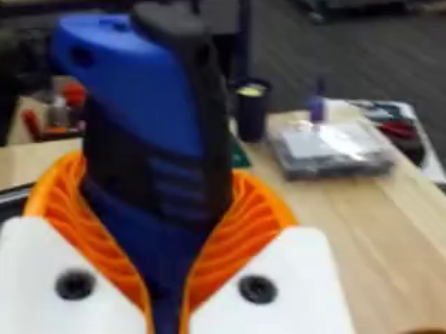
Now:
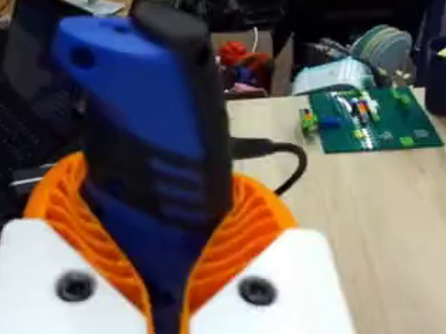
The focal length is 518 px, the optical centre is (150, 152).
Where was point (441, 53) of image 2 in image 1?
[240, 91]
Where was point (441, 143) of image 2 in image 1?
[249, 165]
